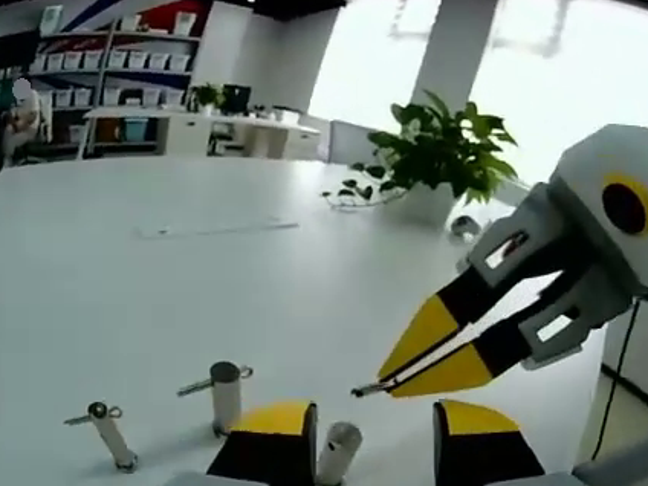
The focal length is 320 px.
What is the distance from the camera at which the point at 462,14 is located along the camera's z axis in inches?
92.55

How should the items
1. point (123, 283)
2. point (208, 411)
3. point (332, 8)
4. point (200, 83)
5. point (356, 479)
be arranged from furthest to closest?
point (200, 83) > point (332, 8) > point (123, 283) > point (208, 411) > point (356, 479)

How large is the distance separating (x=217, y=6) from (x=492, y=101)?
472.3 centimetres

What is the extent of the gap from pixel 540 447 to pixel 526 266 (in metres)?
0.233

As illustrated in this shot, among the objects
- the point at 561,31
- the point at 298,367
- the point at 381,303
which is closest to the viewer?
the point at 298,367

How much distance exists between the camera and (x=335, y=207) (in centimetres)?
79.7

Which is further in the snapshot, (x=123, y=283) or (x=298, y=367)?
(x=123, y=283)

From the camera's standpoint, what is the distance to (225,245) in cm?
48.1

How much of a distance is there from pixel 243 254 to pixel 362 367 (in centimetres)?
25.2

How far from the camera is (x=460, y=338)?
378mm

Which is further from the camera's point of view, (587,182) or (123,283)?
(123,283)

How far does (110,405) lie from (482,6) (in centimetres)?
346.2

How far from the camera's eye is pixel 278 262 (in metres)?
0.471

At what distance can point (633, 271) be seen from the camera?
83 mm

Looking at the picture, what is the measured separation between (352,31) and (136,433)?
15.714 ft

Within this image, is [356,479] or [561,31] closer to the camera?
[356,479]

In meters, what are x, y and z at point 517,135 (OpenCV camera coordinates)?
(1.528, -0.908, 2.187)

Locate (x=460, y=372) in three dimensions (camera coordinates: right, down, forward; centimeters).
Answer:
(6.0, 5.7, 12.6)

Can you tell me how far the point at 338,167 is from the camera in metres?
1.400

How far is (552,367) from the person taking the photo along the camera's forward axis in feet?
1.127

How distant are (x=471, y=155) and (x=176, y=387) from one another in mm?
793

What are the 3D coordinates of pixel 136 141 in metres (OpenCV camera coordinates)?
(-2.674, -1.443, 3.874)

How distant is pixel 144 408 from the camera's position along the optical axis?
0.199 metres
